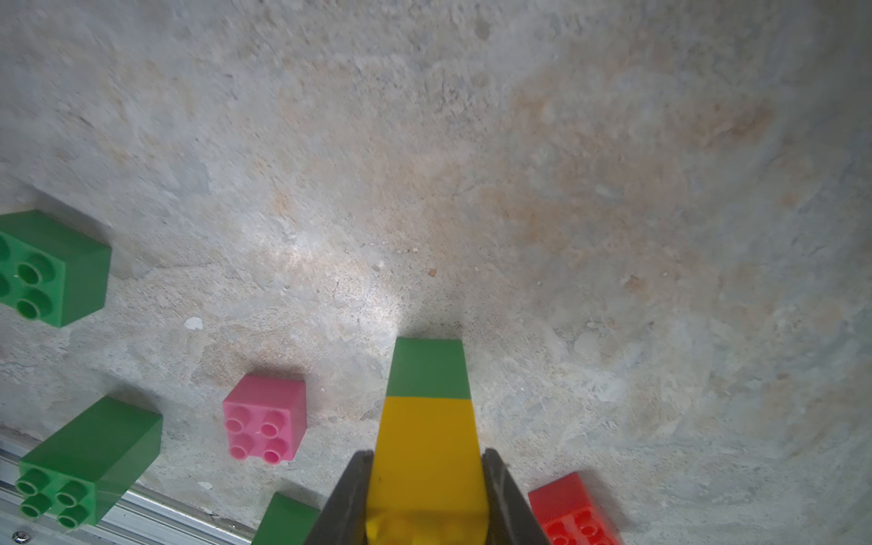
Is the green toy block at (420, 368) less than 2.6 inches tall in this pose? Yes
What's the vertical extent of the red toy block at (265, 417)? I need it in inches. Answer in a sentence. Its top is 0.8 inches up.
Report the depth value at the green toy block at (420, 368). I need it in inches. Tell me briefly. Close to 4.7 inches.
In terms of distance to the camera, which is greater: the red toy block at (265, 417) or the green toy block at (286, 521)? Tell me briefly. Farther: the green toy block
